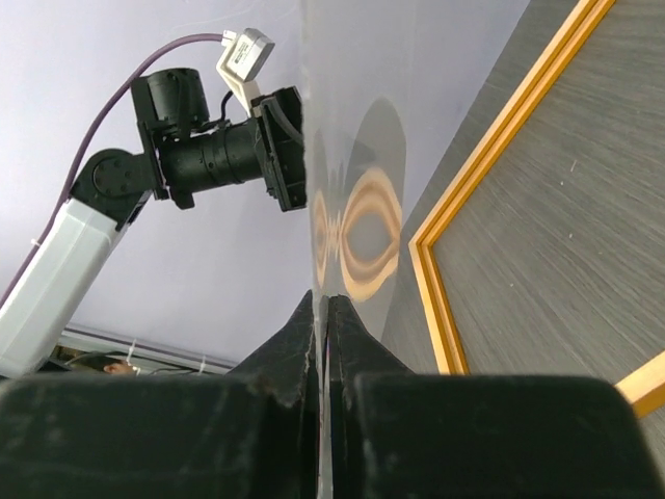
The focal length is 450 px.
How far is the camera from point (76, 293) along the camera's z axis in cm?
43.9

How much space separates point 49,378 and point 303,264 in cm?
76.3

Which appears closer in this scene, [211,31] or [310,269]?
[211,31]

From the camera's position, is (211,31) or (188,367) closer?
(211,31)

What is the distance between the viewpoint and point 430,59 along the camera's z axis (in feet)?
2.054

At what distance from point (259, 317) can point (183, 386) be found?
32.80 inches

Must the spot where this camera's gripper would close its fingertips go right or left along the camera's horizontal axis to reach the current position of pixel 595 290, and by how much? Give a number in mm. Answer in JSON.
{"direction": "right", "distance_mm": 199}

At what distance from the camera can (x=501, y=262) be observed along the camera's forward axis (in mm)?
445

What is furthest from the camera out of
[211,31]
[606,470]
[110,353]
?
[110,353]

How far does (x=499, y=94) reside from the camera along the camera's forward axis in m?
0.543

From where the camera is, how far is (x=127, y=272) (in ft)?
2.536

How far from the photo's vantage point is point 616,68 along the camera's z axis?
379 millimetres

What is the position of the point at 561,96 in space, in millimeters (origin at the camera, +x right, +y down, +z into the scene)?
(224, -150, 435)

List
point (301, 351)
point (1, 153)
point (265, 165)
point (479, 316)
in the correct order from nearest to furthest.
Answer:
1. point (301, 351)
2. point (265, 165)
3. point (479, 316)
4. point (1, 153)

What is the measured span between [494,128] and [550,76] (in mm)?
76

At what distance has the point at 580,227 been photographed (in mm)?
365

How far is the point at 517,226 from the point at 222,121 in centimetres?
31.0

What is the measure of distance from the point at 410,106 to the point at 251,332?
50.2 centimetres

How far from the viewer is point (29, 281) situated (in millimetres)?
421

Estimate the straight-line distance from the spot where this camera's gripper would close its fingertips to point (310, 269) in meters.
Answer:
0.658

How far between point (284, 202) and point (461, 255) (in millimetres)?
224

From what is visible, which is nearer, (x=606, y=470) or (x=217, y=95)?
(x=606, y=470)

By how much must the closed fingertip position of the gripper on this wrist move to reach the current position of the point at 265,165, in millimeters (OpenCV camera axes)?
(-60, -94, 265)

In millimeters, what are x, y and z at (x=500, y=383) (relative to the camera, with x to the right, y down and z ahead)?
(13, 10, 34)

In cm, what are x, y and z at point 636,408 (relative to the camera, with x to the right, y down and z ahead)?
(18.3, 9.6, 26.6)

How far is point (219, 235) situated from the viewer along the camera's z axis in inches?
29.63

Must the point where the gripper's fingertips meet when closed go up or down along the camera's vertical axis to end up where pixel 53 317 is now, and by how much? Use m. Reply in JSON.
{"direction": "down", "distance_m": 0.048}
